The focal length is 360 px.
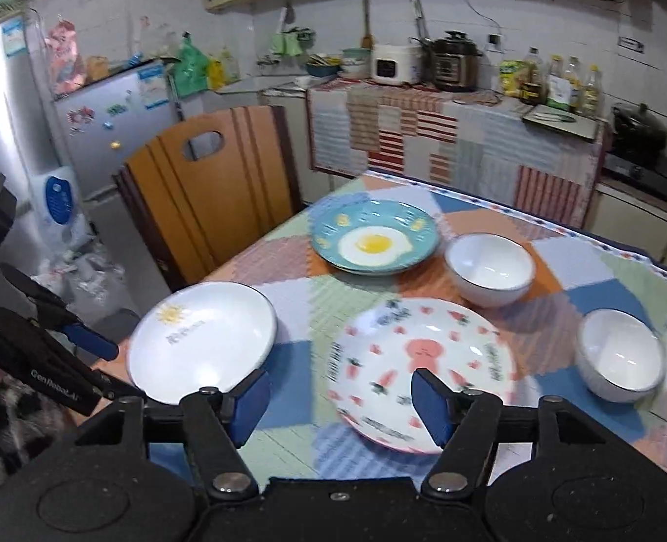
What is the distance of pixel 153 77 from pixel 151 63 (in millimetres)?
58

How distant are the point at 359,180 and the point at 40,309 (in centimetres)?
67.1

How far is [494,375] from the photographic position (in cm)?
35.0

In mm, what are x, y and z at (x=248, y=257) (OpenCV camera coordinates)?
(-143, -24, 604)

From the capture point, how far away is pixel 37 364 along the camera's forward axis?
155 mm

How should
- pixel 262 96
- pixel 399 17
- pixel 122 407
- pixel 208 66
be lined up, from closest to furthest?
pixel 122 407 < pixel 399 17 < pixel 262 96 < pixel 208 66

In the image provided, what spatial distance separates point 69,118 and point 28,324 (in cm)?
123.6

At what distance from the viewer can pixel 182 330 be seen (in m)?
0.472

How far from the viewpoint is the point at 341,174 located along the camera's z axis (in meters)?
1.832

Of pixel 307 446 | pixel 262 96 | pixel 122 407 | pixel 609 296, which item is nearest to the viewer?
pixel 122 407

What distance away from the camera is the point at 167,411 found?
0.085m

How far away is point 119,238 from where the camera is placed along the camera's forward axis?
4.290ft

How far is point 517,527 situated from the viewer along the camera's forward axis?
1.56 inches

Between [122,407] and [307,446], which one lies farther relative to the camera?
[307,446]

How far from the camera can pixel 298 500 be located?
5.2 centimetres

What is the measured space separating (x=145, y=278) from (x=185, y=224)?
909 millimetres

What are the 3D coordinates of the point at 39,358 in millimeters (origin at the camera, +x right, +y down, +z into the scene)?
(-173, 48, 158)

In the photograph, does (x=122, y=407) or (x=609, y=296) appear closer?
(x=122, y=407)

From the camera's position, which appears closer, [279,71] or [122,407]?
[122,407]

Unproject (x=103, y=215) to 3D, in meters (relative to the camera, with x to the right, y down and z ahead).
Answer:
(-0.906, -0.234, 1.226)

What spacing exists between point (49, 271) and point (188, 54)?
165.4cm

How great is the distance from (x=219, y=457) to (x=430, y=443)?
0.297 m

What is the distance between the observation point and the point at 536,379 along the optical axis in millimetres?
355
